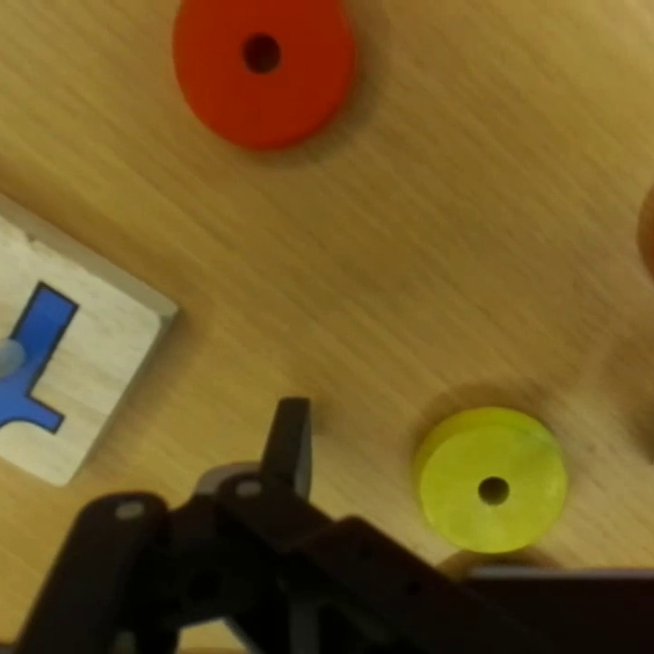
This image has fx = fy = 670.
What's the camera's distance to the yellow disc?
15.8 cm.
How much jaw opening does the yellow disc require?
3.5 cm.
